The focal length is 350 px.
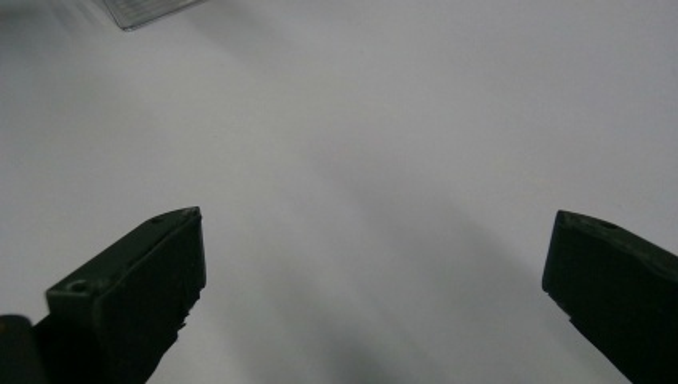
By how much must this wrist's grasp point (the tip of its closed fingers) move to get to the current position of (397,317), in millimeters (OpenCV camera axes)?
(16, 47, 36)

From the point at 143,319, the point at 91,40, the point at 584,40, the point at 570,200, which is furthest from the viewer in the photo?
the point at 91,40

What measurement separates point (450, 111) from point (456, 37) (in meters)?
0.085

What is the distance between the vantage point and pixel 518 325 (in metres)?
0.144

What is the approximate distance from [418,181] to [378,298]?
0.069 m

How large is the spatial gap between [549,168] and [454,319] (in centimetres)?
10.4

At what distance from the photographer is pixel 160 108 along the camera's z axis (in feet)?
0.768

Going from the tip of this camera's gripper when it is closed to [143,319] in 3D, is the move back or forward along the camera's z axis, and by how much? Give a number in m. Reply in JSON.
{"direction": "back", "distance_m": 0.046}

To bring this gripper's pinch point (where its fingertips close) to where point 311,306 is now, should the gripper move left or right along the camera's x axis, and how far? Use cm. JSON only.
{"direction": "left", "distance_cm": 2.1}

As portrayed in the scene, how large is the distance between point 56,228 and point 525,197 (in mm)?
247

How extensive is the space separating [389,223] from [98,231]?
0.152 metres

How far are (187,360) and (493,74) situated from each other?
24.7cm

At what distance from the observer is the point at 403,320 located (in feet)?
0.485

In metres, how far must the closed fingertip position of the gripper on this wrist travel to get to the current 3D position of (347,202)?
0.072

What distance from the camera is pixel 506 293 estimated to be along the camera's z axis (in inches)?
6.00

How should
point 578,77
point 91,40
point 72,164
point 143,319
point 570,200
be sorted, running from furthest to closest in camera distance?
point 91,40 > point 578,77 > point 72,164 > point 570,200 > point 143,319

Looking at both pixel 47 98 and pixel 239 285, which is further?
pixel 47 98

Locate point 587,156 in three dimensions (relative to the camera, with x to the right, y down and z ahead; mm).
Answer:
(140, -20, 194)

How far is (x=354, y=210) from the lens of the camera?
18.1cm

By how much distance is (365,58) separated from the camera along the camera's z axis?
25.6 centimetres

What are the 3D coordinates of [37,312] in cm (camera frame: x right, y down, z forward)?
(-13.7, 5.5, 15.7)

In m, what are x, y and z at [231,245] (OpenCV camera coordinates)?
(-0.053, 0.027, 0.172)

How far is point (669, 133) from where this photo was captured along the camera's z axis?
0.660 feet

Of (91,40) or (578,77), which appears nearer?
(578,77)

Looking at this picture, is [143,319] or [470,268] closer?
[143,319]

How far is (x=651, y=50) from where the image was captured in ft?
0.811

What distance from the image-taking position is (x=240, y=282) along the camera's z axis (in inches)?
6.35
